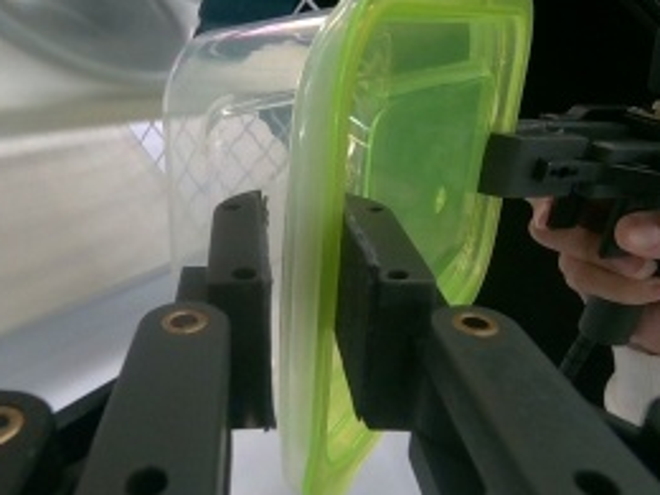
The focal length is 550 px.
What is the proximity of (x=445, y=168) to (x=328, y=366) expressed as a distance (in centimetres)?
12.5

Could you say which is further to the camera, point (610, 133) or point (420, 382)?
point (610, 133)

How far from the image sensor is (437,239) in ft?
0.720

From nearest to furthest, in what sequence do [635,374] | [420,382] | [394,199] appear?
[420,382], [394,199], [635,374]

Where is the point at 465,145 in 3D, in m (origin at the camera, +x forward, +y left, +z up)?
(0.212, -0.049, 0.038)

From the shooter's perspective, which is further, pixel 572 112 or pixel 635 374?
pixel 635 374

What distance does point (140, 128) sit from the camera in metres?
0.508

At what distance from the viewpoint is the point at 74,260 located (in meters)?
0.374

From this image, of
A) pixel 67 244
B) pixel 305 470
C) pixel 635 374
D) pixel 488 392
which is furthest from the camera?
pixel 67 244

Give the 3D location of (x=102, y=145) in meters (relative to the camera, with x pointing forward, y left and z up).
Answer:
(0.459, 0.197, 0.088)

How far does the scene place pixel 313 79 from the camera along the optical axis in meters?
0.095

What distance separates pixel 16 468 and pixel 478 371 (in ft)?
0.174

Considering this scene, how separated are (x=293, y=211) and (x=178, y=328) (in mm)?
35

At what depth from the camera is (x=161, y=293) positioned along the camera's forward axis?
42.7cm

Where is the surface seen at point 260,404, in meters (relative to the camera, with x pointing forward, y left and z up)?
(0.088, 0.011, -0.025)

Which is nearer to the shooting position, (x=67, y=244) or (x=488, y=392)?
(x=488, y=392)

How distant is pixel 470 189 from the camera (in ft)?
0.720

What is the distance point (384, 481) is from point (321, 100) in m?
0.435

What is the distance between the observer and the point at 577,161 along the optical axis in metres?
0.218

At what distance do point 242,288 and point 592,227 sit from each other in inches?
9.08

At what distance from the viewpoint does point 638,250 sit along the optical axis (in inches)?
9.41

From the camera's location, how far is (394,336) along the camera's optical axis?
0.286 feet

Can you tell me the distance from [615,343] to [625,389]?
0.044 meters
